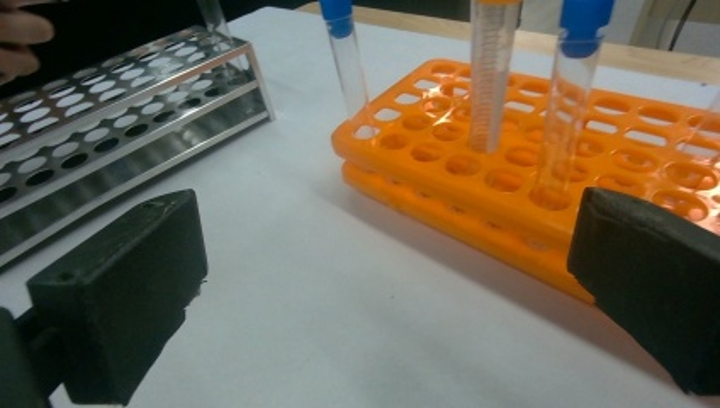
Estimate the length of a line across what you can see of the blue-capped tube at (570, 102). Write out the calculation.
Physical span ≈ 1.4 cm
Edge pixels: (549, 99), (587, 106)
Span in pixels = √((587 − 549)² + (106 − 99)²) = 39 px
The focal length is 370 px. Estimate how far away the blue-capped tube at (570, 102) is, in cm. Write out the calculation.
Distance = focal length × physical span / span in pixels = 370 × 1.4 / 39 = 13.3 cm
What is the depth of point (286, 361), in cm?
18.1
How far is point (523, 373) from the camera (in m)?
0.16
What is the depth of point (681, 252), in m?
0.06
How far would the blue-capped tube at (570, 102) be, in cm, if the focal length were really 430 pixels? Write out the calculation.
Distance = focal length × physical span / span in pixels = 430 × 1.4 / 39 = 15.4 cm
